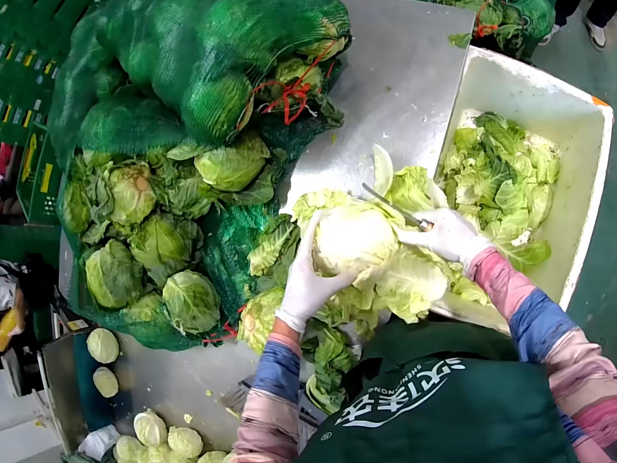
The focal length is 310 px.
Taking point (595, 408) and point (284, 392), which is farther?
point (284, 392)

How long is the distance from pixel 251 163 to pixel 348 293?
30.6 cm

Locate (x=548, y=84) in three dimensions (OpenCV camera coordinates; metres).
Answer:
(0.576, -0.394, 0.528)

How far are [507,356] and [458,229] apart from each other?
0.218m

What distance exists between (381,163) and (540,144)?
28.34 inches

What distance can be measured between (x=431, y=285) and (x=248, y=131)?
452 mm

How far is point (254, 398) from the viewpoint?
13.99 inches

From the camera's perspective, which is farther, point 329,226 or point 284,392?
point 329,226

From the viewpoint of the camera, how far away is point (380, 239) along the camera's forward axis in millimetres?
441

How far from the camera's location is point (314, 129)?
0.619m

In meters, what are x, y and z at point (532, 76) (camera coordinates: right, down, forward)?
(0.535, -0.412, 0.544)

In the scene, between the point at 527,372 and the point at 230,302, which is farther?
the point at 230,302

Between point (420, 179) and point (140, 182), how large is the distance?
55.8 centimetres

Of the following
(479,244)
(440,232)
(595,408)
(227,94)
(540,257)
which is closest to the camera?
(595,408)

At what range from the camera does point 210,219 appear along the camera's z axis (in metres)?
0.708

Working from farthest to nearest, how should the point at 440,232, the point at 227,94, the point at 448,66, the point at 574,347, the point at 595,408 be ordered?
the point at 448,66 > the point at 227,94 > the point at 440,232 > the point at 574,347 > the point at 595,408

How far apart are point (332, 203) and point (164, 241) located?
0.371m

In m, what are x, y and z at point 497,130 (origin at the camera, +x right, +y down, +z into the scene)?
(0.607, -0.351, 0.833)

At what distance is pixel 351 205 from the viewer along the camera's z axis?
46.6 cm

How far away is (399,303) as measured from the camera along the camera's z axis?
0.515 m

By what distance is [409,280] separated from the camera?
53.0 cm

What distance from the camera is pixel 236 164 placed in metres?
0.564

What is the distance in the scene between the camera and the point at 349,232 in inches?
17.14
